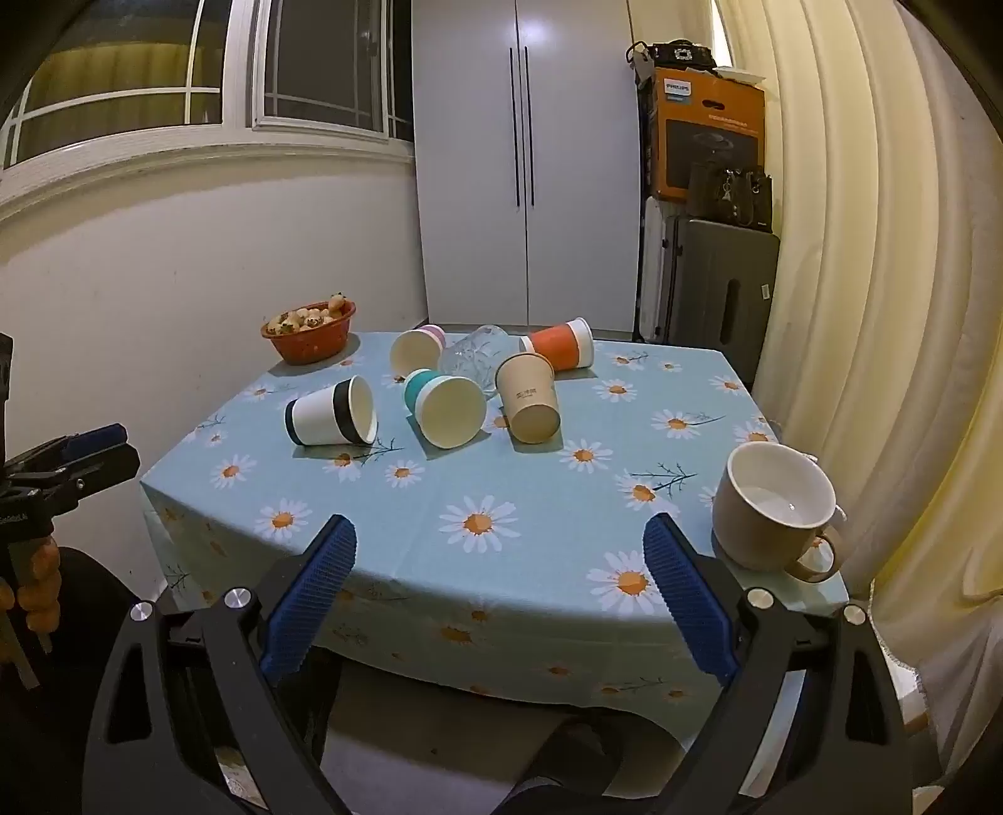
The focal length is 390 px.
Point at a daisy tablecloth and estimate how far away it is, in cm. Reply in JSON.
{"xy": [533, 565], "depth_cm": 27.2}
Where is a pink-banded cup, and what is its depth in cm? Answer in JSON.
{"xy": [415, 350], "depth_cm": 51.8}
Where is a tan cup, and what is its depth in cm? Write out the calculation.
Location: (530, 399)
Edge pixels: (501, 402), (556, 394)
Span in pixels = √((556 − 501)² + (402 − 394)²) = 56 px
Real span ≈ 5.8 cm
Depth = focal length × real span ÷ span in pixels = 390 × 5.8 ÷ 56 = 40.4 cm
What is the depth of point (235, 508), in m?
0.32
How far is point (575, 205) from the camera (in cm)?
145.9
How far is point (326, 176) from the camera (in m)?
0.99
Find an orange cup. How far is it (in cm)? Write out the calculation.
Location: (558, 343)
Edge pixels: (557, 325), (571, 370)
Span in pixels = √((571 − 557)² + (370 − 325)²) = 47 px
Real span ≈ 6.4 cm
Depth = focal length × real span ÷ span in pixels = 390 × 6.4 ÷ 47 = 53.1 cm
